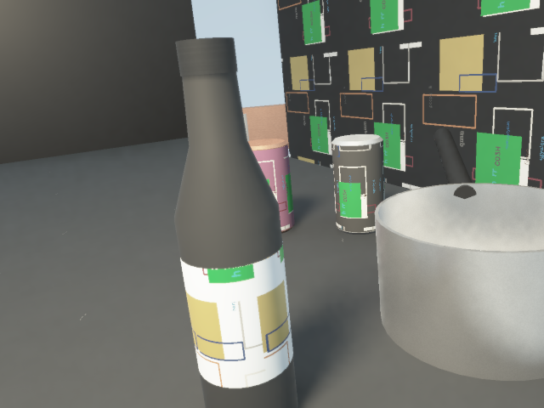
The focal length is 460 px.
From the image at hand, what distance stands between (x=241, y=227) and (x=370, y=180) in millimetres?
354

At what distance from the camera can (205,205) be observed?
0.24 metres

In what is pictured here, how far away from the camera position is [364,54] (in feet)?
4.41

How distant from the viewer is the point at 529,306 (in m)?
0.28

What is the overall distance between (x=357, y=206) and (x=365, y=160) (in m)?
0.06

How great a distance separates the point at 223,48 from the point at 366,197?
0.37 metres

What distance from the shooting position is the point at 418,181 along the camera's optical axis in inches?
48.96

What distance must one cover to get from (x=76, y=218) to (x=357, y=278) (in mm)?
527

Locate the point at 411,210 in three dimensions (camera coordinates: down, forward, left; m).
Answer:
(0.006, 0.426, -0.133)

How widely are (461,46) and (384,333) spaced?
87.7cm

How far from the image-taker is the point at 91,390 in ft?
1.13

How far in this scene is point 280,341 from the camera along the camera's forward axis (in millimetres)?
270

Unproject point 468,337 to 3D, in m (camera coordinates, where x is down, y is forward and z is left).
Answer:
(0.090, 0.299, -0.132)

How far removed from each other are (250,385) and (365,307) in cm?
17.7

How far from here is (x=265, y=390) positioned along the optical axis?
0.881ft

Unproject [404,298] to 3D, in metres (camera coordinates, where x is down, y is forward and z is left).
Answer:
(0.070, 0.329, -0.097)

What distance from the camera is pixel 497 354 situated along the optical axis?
0.29 metres

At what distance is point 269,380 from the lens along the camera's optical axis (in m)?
0.27
